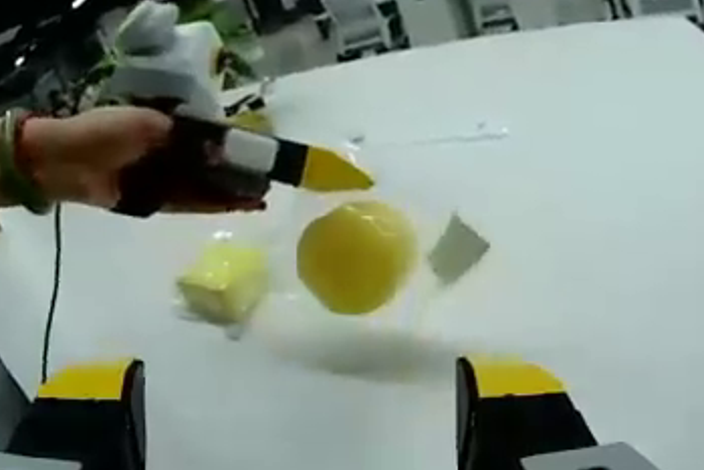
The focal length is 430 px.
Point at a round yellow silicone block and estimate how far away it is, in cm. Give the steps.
Location: (356, 259)
Edge pixels: (314, 296), (398, 212)
Span in pixels = √((398 − 314)² + (296 − 212)²) = 119 px
Physical span ≈ 8.2 cm
Distance from the camera = focal length × physical span / span in pixels = 430 × 8.2 / 119 = 29.6 cm
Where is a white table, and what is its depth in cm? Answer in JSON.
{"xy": [660, 164], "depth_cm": 33.6}
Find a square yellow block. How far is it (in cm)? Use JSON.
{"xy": [222, 281], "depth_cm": 39.8}
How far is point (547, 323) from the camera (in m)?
0.26
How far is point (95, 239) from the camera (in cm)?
75.4
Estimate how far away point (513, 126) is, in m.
0.55
